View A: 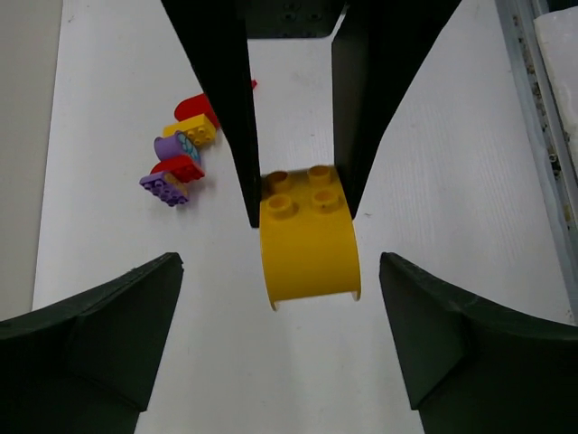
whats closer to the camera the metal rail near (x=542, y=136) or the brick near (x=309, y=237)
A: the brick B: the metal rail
A
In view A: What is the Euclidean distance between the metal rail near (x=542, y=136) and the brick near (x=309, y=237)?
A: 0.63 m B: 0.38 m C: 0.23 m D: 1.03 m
B
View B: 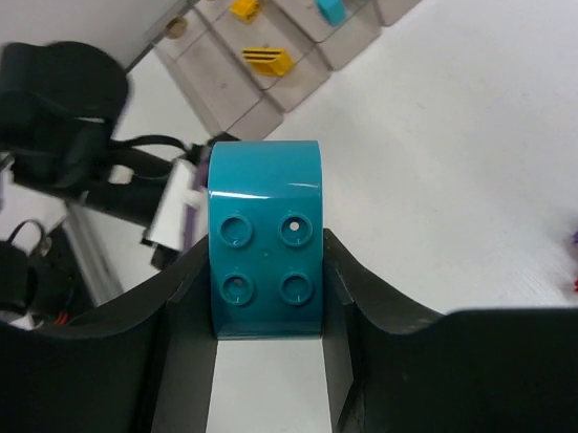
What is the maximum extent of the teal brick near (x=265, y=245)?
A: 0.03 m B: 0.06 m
B
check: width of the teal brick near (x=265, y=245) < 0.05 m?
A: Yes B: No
A
